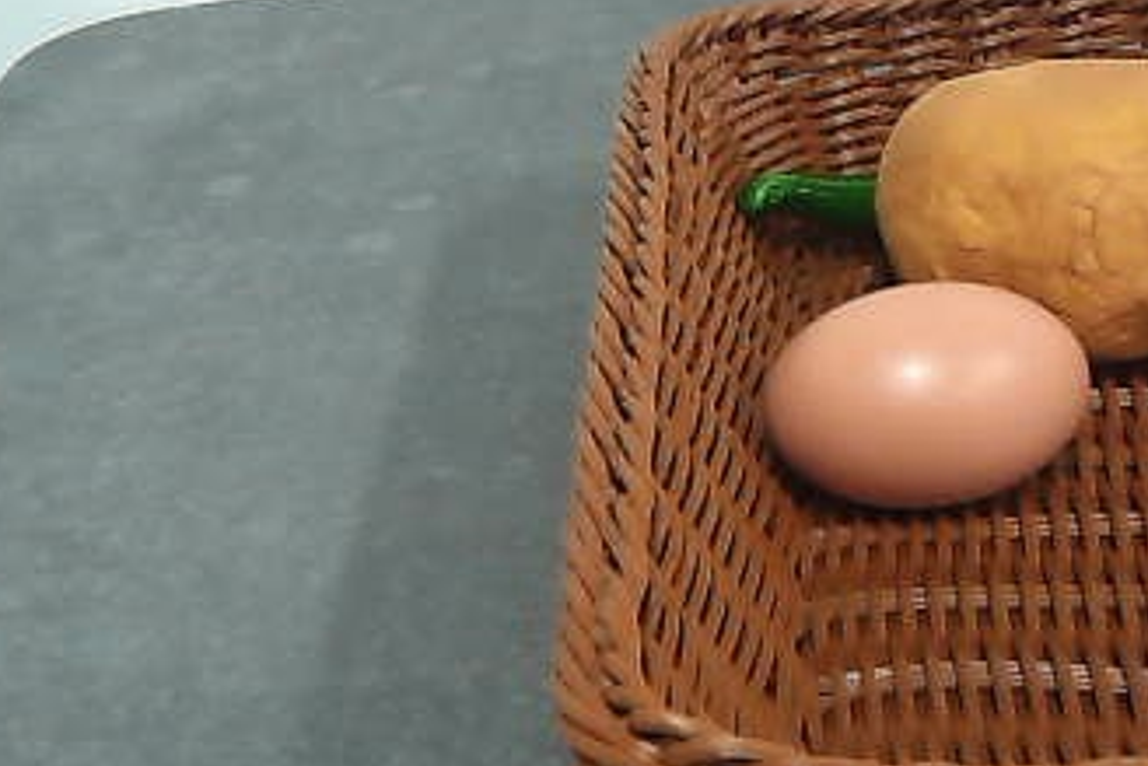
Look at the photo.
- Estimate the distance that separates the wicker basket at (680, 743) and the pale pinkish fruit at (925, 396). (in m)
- My estimate is 0.11 m.
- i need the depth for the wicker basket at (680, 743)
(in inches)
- I'd estimate 8 in.
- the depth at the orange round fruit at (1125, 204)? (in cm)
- I'd estimate 31 cm.
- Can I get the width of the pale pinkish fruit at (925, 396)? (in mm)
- 60 mm
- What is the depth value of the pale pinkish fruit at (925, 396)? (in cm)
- About 29 cm.
